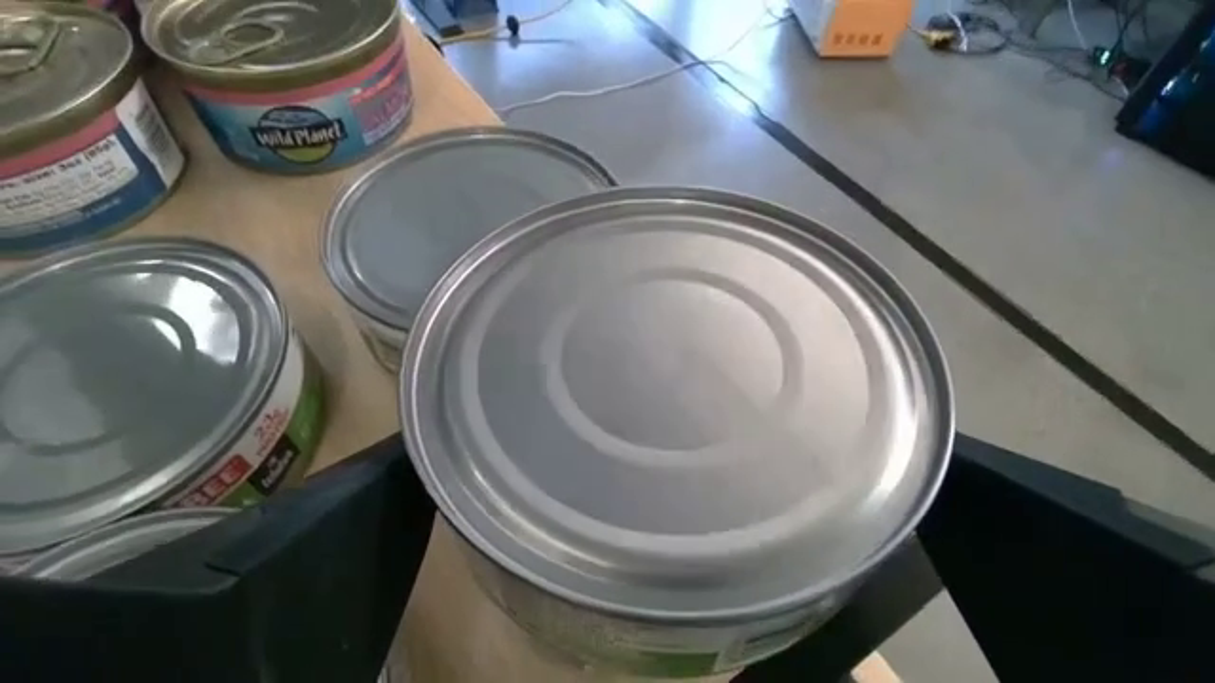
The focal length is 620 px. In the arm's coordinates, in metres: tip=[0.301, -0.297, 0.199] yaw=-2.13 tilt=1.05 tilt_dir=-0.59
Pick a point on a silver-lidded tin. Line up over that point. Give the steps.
Silver-lidded tin: pixel (676, 387)
Going straight down, the gripper lands at: (675, 447)
Offset right in the image ≈ -0.002 m
Offset up in the image ≈ 0.001 m
Image right, in the arm's axes = (cos(yaw), sin(yaw)) = (cos(-2.13), sin(-2.13)) = (-0.531, -0.848)
Image up, in the arm's axes = (-sin(yaw), cos(yaw)) = (0.848, -0.531)
Move = offset right * image right + offset up * image up = -0.002 * (-0.531, -0.848) + 0.001 * (0.848, -0.531) = (0.002, 0.001) m
Target = tip + move = (0.301, -0.297) + (0.002, 0.001) = (0.303, -0.296) m
Length of the move = sqrt(0.002^2 + 0.001^2) = 0.002 m
Already lined up (within 0.02 m)? 0.002 < 0.02, so yes
